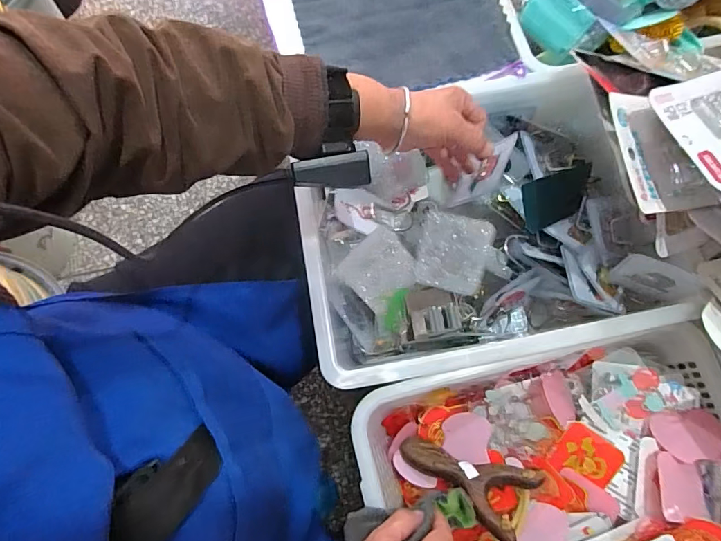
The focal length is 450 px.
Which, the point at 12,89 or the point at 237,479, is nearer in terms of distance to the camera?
the point at 12,89

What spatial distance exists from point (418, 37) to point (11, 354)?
570 millimetres

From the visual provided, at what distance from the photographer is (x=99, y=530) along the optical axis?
0.650 feet

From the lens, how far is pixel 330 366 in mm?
456

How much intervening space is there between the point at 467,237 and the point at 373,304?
0.426 ft

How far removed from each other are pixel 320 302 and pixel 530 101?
37.1 centimetres

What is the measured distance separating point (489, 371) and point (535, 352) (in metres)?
0.050

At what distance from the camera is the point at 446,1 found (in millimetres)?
600

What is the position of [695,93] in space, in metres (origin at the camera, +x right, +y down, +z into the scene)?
(0.305, -0.161, 0.407)

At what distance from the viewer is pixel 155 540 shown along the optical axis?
244 millimetres

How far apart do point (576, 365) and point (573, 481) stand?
0.120 meters

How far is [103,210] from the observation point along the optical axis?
3.600 feet

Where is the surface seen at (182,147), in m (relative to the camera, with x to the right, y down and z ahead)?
(-0.123, -0.085, 0.309)

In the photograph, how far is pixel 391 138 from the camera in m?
0.408

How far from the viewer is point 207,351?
1.386ft

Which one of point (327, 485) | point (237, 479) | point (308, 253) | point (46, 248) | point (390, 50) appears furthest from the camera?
point (46, 248)

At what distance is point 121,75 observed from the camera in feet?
0.815

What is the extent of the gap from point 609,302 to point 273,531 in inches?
16.85

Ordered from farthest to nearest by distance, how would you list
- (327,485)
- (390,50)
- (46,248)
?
1. (46,248)
2. (390,50)
3. (327,485)

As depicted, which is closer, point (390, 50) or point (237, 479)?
point (237, 479)

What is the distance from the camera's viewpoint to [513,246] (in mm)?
557

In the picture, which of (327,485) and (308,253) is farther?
(327,485)

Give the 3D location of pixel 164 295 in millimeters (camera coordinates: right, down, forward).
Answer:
(-196, 25, 447)
